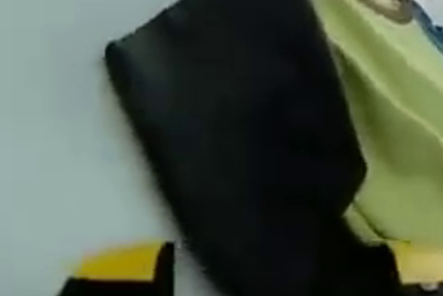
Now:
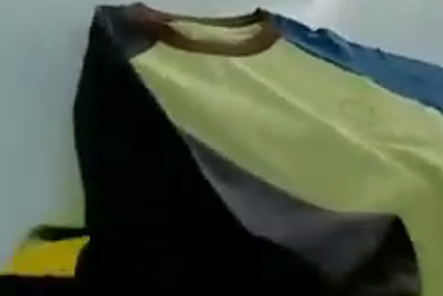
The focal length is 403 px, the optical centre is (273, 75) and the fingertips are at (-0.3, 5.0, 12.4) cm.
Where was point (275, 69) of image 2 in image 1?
[407, 42]
